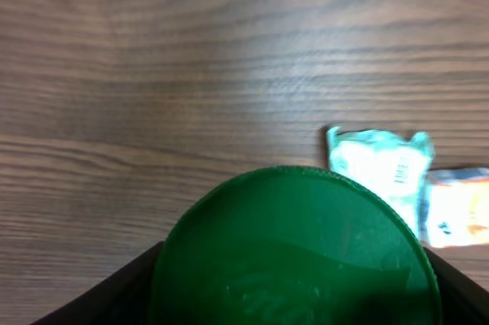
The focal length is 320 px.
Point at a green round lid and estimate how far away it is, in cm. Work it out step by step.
Location: (293, 251)
Edges: (164, 246), (419, 244)
Size in the image = √((419 − 164)² + (246 − 244)²) = 255 px
True size ≈ 5.6 cm
Distance = focal length × true size / size in the image = 320 × 5.6 / 255 = 7.0 cm
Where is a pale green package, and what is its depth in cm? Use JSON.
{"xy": [384, 162], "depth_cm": 23.2}
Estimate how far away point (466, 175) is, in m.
0.239
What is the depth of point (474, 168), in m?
0.251
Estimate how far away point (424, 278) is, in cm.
6.9
